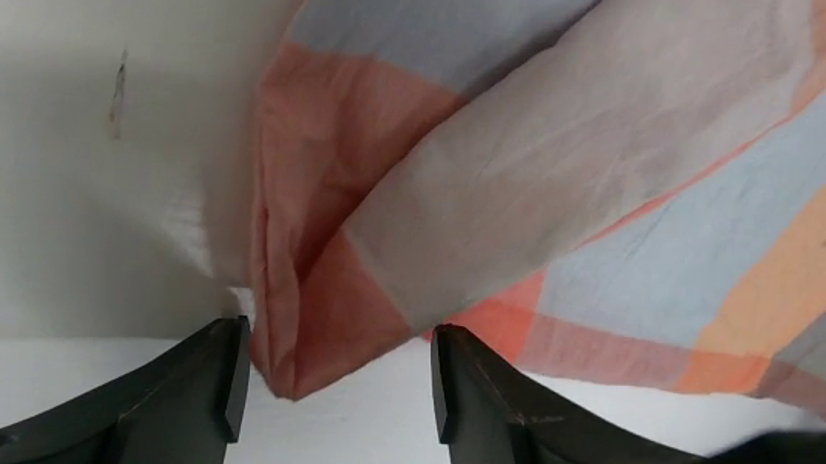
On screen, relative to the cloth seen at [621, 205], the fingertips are lower.
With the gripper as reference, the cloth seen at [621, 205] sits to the right.
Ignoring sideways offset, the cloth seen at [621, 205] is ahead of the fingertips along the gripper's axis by 19 millimeters.
